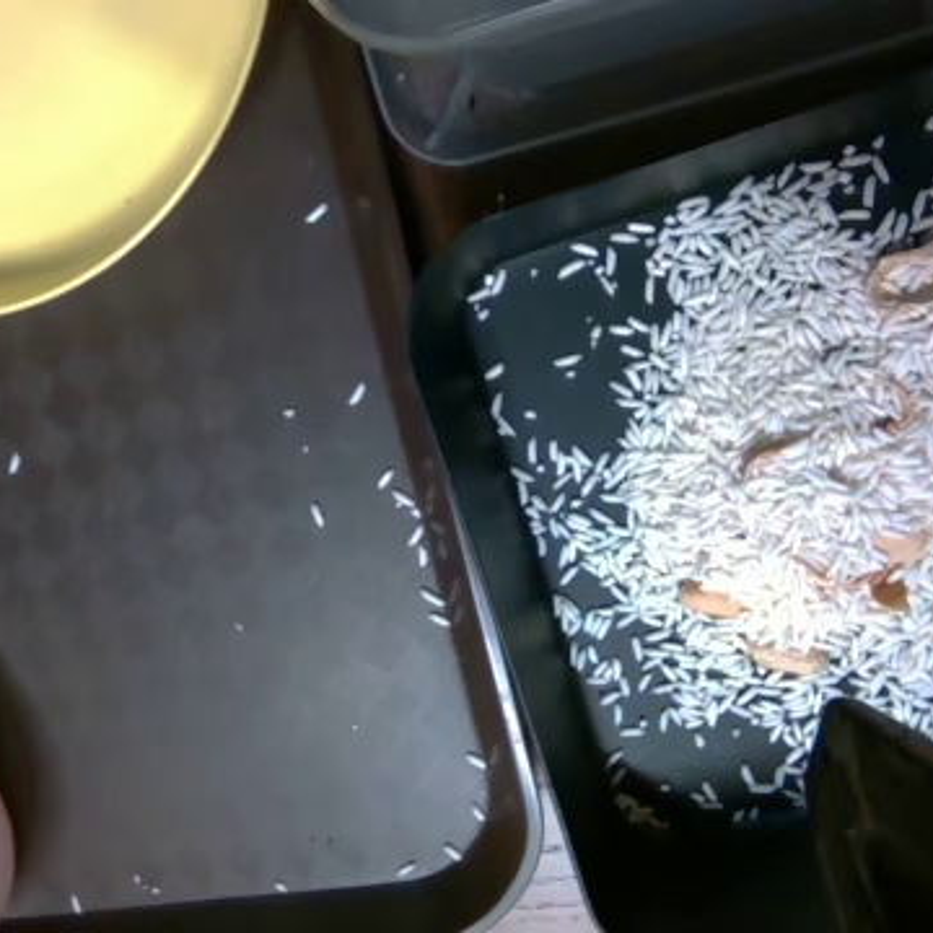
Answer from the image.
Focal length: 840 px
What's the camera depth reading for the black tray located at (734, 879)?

22.6 cm

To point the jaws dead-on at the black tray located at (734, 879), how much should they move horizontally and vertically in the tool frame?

9.4 cm to the right and 12.5 cm down

